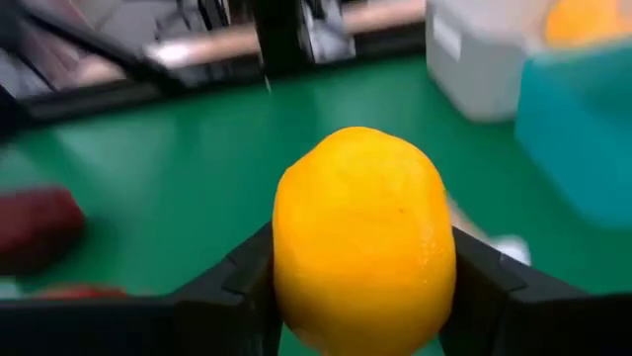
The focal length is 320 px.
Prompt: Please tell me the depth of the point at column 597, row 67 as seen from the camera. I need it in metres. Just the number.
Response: 0.257

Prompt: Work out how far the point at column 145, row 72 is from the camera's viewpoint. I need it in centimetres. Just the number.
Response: 39.2

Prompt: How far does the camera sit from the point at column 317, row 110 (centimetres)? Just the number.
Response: 36.5

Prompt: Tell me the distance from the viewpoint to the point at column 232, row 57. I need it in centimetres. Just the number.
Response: 44.7

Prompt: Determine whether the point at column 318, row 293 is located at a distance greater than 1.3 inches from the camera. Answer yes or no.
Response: Yes

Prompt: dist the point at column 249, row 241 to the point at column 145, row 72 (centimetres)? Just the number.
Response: 39.0

